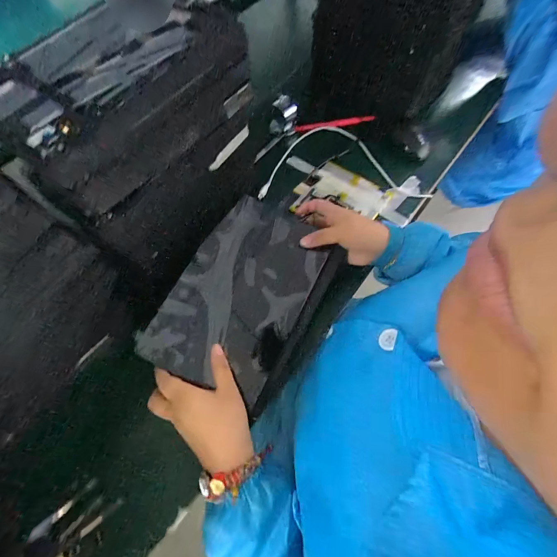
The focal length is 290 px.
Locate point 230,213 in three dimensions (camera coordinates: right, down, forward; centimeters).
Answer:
(-6.5, -8.8, 39.4)

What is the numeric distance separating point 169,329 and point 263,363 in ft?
0.388

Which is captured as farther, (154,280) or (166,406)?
(154,280)

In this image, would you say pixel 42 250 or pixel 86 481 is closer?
pixel 42 250

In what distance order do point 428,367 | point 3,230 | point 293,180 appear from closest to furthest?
point 428,367
point 3,230
point 293,180

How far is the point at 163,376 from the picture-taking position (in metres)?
0.323

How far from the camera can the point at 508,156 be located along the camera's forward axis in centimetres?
72.7

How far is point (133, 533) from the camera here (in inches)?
12.25

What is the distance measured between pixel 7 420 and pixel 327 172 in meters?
0.513

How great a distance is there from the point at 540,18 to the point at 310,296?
616mm

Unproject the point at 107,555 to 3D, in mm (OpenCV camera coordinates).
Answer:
(-171, 278, 294)

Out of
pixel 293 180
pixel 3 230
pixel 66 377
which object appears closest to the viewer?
pixel 3 230

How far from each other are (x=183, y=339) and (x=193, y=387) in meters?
0.060

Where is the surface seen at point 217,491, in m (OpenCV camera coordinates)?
(-0.054, 0.188, 0.258)

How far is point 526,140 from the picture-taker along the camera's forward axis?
666 millimetres

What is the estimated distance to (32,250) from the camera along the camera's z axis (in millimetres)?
270

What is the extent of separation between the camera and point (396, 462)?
0.185 meters

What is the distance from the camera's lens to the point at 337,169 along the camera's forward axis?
511 mm

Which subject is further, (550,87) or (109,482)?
(550,87)

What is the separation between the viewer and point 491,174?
79.6 centimetres

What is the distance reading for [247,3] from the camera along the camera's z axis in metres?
1.008

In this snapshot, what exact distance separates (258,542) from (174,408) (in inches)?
5.42

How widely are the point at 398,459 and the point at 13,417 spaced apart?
0.332 metres
